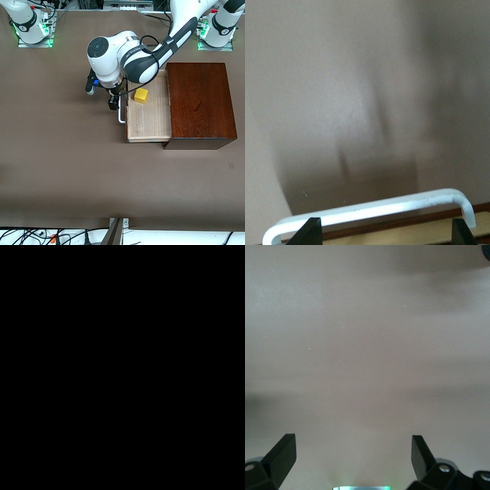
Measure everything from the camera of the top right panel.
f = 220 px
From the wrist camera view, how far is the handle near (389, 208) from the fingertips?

It measures 1.2 cm.

